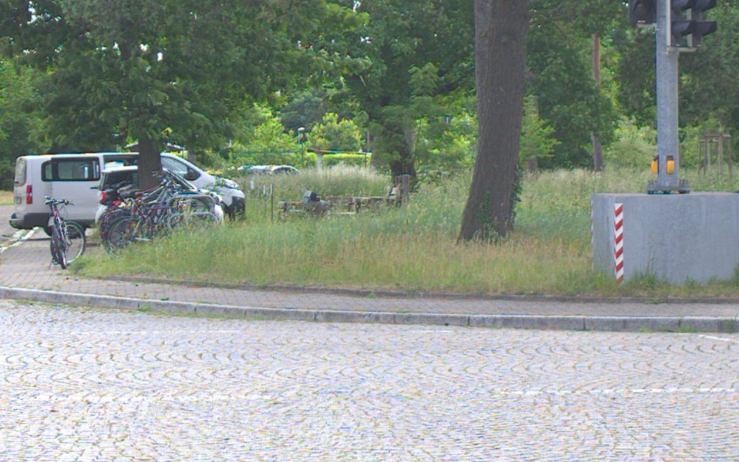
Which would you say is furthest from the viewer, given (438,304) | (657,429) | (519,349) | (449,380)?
(438,304)

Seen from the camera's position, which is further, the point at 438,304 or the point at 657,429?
the point at 438,304

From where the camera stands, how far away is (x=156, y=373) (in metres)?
17.7

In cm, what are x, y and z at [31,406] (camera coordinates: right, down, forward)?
(-213, 110, 1553)

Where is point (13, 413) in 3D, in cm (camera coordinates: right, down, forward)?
(-217, 111, 1503)

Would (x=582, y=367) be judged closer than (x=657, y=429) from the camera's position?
No

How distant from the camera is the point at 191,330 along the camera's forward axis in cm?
2261

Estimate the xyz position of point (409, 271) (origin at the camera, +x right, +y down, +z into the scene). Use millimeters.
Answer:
(447, 458, 27881)

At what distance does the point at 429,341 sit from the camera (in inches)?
820

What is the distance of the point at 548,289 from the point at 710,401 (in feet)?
33.7

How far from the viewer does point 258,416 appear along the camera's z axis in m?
15.0

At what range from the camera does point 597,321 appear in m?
23.7

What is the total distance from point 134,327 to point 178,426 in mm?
9019

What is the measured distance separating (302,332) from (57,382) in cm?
559

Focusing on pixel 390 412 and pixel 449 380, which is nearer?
pixel 390 412

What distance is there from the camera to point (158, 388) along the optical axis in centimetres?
1669

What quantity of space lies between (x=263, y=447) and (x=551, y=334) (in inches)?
355

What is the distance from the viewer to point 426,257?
31.0m

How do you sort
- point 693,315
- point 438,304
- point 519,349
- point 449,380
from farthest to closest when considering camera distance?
1. point 438,304
2. point 693,315
3. point 519,349
4. point 449,380

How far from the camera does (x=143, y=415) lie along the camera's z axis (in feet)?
49.3

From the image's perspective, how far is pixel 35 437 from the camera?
1376 cm

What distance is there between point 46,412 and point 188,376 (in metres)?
2.52

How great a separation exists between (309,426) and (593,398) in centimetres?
239
